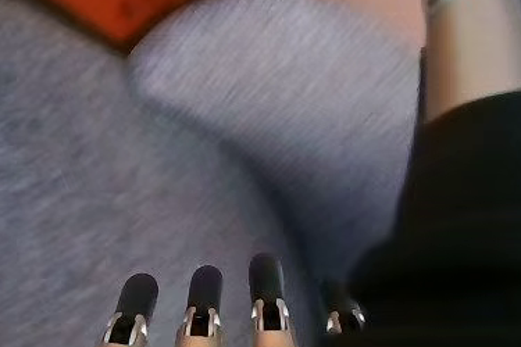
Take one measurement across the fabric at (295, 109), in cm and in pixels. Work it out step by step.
Physical span ~ 29.2 cm
Edge pixels: (244, 158), (381, 28)
Apparent span = sqrt((381 - 244)**2 + (158 - 28)**2) = 189 px
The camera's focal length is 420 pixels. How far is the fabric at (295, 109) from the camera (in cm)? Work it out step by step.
Distance = focal length * physical span / apparent span = 420 * 29.2 / 189 = 64.9 cm
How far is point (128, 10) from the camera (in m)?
1.13
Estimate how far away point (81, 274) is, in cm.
36.7
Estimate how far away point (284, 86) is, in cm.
63.1
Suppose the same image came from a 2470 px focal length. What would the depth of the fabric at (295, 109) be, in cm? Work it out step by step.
Distance = focal length * physical span / apparent span = 2470 * 29.2 / 189 = 381.6 cm
